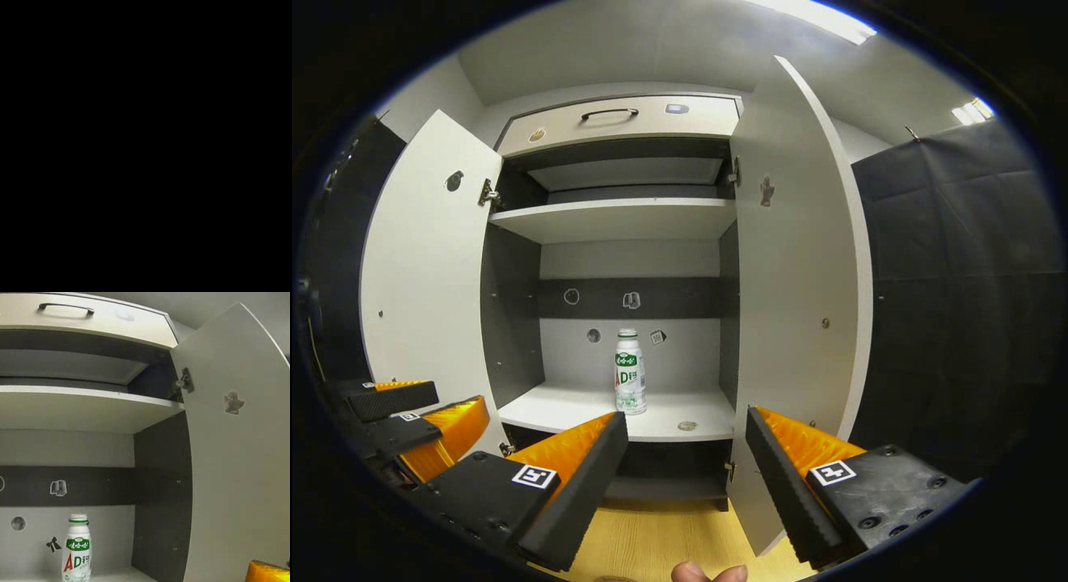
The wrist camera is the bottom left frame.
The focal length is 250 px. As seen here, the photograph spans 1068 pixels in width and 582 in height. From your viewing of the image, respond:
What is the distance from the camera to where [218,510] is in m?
0.401

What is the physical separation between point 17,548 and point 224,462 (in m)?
0.540

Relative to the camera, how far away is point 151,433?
2.160 ft

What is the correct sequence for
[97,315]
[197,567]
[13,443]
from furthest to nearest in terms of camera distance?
[13,443], [97,315], [197,567]

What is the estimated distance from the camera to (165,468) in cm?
58.7

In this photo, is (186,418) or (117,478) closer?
(186,418)

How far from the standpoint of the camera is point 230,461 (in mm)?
395

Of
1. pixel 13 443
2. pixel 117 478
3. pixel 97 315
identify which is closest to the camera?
pixel 97 315

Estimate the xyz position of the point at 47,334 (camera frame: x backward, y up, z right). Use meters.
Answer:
(-0.444, 0.252, -0.169)

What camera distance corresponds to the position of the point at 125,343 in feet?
1.694

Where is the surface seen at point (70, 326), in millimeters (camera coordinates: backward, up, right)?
(-441, 263, -118)

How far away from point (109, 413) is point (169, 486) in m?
0.232

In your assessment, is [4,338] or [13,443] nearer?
[4,338]

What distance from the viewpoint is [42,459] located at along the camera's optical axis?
594 mm

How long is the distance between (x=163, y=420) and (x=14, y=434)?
1.283 feet

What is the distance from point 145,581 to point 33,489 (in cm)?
40.3

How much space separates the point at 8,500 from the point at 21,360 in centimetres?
41.6

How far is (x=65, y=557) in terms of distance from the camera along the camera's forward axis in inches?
16.05

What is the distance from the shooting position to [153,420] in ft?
2.014

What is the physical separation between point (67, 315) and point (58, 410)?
245mm

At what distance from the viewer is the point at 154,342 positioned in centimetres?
52.5

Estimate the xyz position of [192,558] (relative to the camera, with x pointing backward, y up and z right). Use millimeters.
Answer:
(-427, -252, 116)
